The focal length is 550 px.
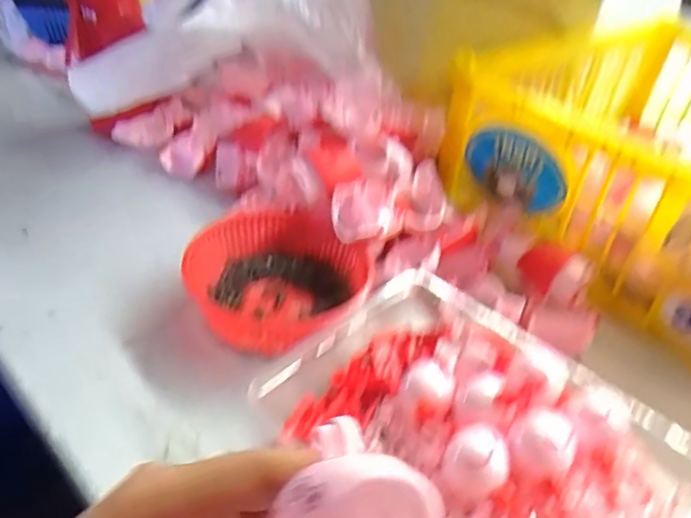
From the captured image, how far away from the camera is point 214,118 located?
0.613 m

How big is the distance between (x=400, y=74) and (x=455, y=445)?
1.389ft

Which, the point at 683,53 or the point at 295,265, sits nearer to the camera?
the point at 295,265

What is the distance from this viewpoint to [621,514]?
0.953 feet

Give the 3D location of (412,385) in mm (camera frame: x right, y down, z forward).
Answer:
(42, 78, 340)

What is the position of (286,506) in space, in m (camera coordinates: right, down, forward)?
(-0.017, 0.071, 0.158)

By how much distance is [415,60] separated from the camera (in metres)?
0.587

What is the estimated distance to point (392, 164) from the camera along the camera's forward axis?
1.568 feet

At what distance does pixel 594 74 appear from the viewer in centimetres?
68.4

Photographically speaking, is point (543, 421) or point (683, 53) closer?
point (543, 421)

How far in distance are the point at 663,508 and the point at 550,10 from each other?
502mm

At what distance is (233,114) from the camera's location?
0.621 m

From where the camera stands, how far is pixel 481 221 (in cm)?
46.6

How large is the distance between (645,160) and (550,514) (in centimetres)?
26.2

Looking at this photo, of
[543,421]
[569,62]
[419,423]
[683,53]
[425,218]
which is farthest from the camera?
[683,53]

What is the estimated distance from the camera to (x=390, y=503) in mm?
136

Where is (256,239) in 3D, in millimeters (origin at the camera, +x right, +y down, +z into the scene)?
(-75, -17, 463)

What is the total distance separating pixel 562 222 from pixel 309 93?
275 millimetres

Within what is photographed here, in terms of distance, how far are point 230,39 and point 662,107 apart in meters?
0.613

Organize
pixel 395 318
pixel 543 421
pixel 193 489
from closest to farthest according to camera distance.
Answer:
pixel 193 489 → pixel 543 421 → pixel 395 318

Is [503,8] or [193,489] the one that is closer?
[193,489]

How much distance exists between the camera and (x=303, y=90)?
1.848 feet

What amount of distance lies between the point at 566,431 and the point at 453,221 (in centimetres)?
21.5
